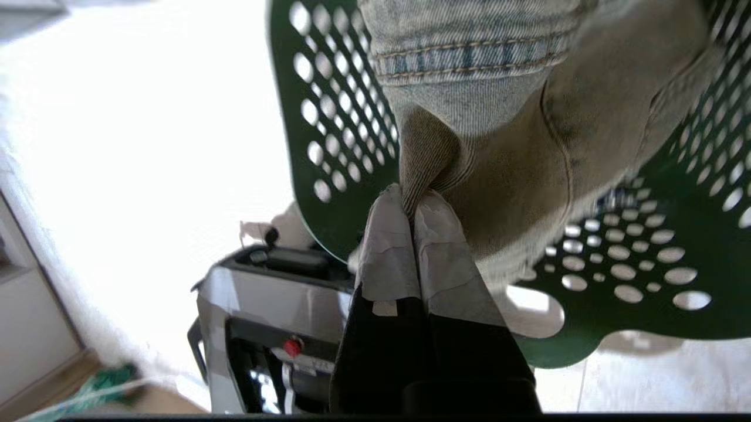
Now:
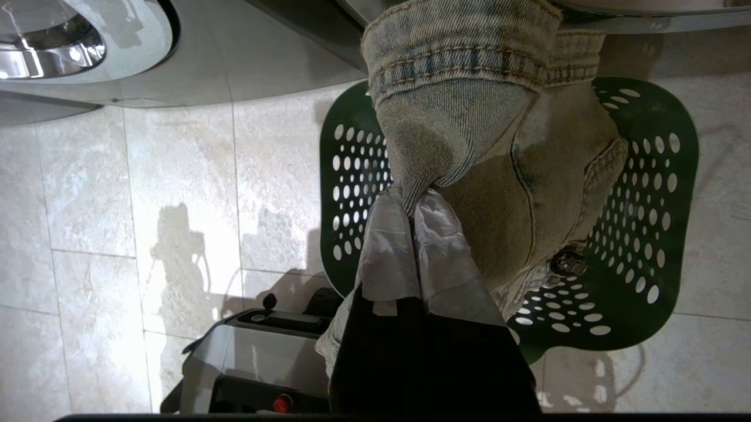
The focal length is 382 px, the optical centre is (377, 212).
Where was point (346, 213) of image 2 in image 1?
[331, 136]
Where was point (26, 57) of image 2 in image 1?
out of view
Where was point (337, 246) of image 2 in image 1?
[320, 181]
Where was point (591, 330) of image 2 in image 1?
[678, 299]
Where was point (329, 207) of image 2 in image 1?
[299, 128]
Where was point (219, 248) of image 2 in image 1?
[224, 170]
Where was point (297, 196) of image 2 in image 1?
hidden
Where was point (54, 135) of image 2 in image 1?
[32, 53]
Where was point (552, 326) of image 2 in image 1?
[616, 290]
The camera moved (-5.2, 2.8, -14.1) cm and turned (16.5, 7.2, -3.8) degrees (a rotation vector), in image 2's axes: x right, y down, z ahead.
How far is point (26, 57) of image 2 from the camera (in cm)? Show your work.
Match in image 1: out of view, so can't triangulate
Estimated depth ≈ 45.9 cm
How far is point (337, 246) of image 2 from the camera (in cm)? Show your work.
Match in image 1: (320, 181)
Lens distortion: small
With the camera's turn undone = (320, 181) rotated by (-16.5, -7.2, 3.8) degrees = (267, 287)
Shift in x = 267 − 337 = -70 px
Pixels from centre = 267 − 377 = -110 px
Depth = (focal length × move right − pixels from centre × move ahead) ÷ shift = (382 × (-5.2) − (-110) × (-14.1)) ÷ (-70) = (-1986.4 − 1551) ÷ (-70) = -3537.4 ÷ (-70) = 50.5 cm
